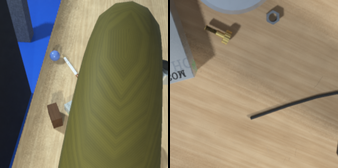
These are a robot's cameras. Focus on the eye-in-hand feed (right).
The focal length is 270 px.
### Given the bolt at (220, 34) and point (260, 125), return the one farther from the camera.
Point (260, 125)

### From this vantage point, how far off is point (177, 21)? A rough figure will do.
About 10 inches

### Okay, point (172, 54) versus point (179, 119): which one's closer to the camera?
Point (172, 54)

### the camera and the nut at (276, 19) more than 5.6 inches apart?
Yes

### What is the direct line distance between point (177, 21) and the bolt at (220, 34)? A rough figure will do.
About 2 inches

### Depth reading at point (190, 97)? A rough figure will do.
About 12 inches

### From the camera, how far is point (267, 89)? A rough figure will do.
About 12 inches

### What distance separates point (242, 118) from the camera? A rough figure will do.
About 13 inches

